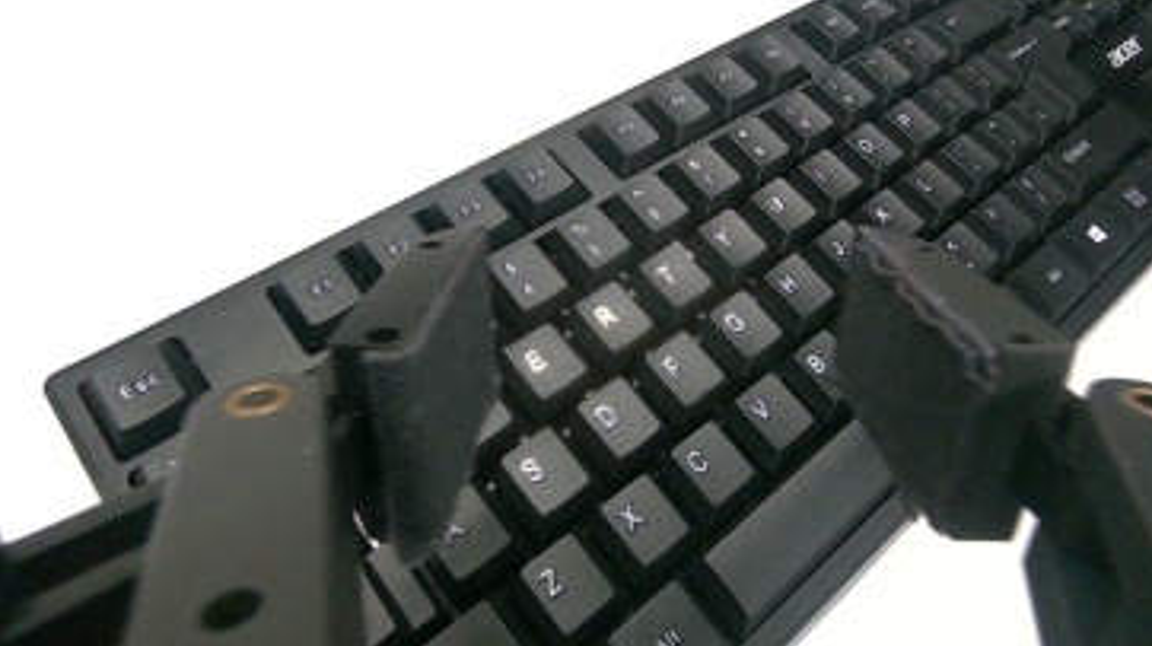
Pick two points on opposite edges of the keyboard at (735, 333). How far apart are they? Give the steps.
True size ~ 13.2 cm
Endpoints: (620, 97), (854, 577)
Size in the image = sqrt((854 - 620)**2 + (577 - 97)**2) = 534 px
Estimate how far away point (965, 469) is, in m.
0.079
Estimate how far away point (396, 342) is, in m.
0.078
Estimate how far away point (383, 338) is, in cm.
8.1
